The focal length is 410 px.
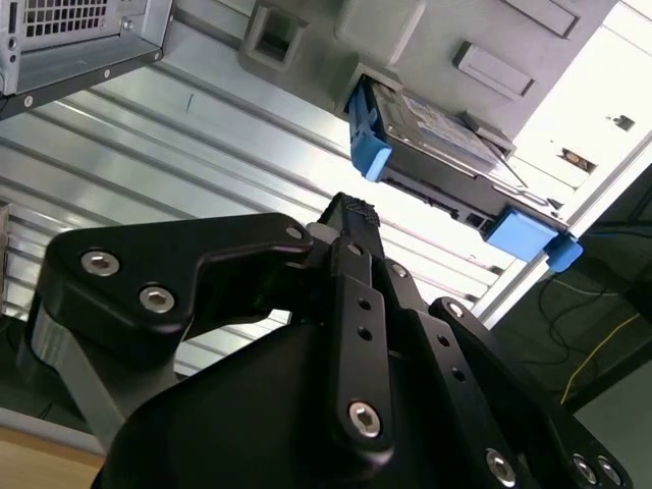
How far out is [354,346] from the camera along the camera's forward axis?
78 millimetres

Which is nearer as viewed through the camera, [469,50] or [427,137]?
[427,137]

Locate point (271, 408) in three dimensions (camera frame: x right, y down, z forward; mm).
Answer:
(-9, 27, 67)

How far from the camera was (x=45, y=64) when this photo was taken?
0.605 ft

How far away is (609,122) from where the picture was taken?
314mm

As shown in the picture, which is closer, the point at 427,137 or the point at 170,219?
the point at 427,137

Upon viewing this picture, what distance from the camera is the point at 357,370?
0.07 metres

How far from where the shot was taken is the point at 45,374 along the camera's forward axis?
0.07 m

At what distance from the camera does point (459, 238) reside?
0.38 meters

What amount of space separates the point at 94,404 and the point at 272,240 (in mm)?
53

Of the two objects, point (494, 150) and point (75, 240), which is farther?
point (494, 150)

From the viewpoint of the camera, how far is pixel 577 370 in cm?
156.6

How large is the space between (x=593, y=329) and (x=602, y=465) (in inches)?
66.60

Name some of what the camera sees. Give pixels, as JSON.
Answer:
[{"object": "disk", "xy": [440, 131]}]

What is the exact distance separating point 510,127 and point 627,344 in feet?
5.29

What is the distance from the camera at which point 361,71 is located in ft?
0.86

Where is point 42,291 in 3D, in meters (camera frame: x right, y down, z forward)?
(-0.049, 0.009, 0.069)

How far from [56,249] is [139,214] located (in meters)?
0.34
